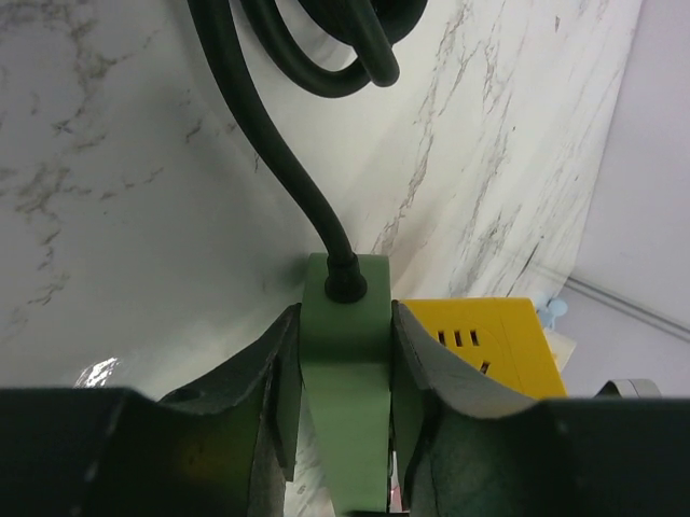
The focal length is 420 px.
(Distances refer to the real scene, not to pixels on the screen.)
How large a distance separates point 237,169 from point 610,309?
106.1cm

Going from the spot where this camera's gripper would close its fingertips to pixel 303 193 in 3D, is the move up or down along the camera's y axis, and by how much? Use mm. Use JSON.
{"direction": "up", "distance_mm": 36}

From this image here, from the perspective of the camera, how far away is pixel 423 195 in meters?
0.208

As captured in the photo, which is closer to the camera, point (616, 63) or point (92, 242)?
point (92, 242)

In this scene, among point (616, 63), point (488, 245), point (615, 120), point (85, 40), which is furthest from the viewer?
point (615, 120)

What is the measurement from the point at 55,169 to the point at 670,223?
758mm

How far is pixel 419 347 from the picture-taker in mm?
101

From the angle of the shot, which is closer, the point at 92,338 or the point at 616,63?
the point at 92,338

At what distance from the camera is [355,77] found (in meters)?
0.114

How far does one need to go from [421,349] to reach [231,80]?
0.073 m

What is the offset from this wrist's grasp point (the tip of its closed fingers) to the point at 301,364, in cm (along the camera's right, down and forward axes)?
(-1.3, 1.2, -2.4)

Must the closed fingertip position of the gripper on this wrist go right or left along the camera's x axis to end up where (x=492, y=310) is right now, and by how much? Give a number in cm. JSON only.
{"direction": "right", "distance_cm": 6.1}

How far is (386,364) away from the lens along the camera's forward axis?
0.125 meters

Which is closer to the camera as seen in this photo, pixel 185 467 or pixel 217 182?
pixel 185 467

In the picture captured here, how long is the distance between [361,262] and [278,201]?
3.5cm

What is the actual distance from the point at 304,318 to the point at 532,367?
8.9 cm

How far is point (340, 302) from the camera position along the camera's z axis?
132 mm

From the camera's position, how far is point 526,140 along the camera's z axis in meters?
0.296

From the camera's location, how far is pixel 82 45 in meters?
0.076

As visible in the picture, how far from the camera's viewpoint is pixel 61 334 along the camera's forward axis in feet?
0.319

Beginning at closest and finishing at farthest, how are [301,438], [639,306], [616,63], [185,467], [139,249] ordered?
1. [185,467]
2. [139,249]
3. [301,438]
4. [616,63]
5. [639,306]

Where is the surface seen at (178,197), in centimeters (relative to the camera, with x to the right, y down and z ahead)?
(-4.3, -1.6, 10.5)

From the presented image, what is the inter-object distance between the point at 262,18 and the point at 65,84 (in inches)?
1.70

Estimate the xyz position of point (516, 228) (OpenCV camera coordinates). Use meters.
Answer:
(0.152, -0.029, 0.387)

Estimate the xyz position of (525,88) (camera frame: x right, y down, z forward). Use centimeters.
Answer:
(10.5, -10.3, 25.2)

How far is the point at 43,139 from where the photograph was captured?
78 millimetres

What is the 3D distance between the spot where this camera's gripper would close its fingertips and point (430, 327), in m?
0.041
